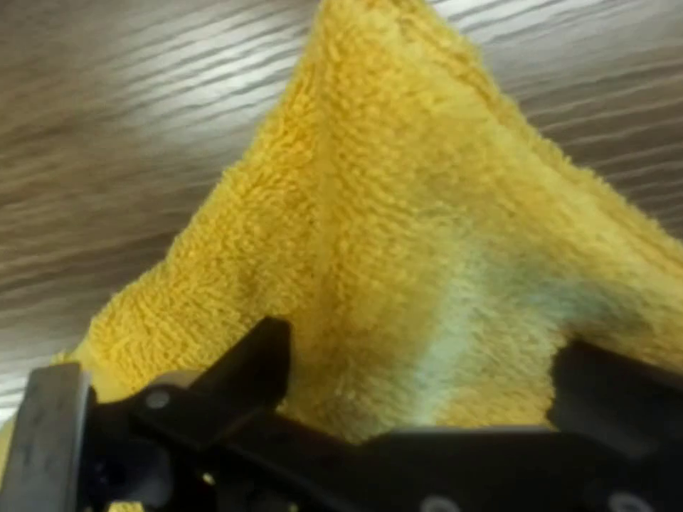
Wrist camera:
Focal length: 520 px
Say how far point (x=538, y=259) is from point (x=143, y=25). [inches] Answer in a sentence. I'd say 5.0 in.
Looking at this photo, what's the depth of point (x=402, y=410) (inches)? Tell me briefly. Somewhere near 5.7 in.
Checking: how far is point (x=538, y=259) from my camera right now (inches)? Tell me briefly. 5.1 in or so.
